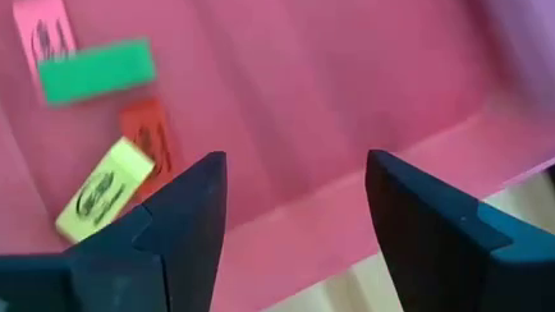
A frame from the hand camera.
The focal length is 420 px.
### If we want the gripper closer to the yellow eraser located at [119, 174], do we nudge it right or left? Format: JSON
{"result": "left"}

### From the gripper, is the green eraser located at [114, 68] toward the right or left edge of the image? Format: JSON
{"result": "left"}

### Would the gripper's fingertips be past the green eraser located at [114, 68] after a 0.04 m push forward? Format: JSON
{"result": false}

### The green eraser located at [114, 68] remains still. In the picture, must the yellow eraser located at [119, 174] travel down or up to get to it? Format: JSON
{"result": "up"}

